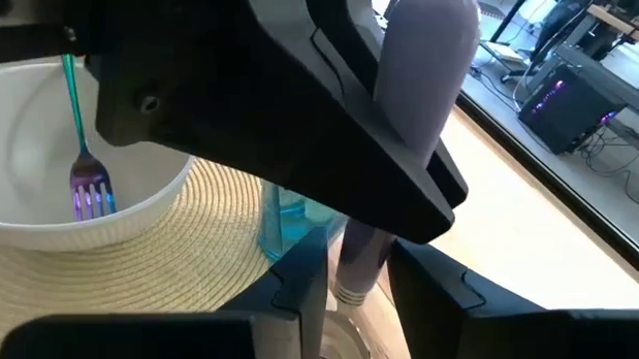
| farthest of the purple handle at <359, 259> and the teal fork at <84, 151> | The teal fork |
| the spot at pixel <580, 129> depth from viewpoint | 237.4 cm |
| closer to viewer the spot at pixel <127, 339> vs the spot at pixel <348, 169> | The spot at pixel <127, 339> |
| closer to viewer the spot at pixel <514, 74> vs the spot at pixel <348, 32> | The spot at pixel <348, 32> |
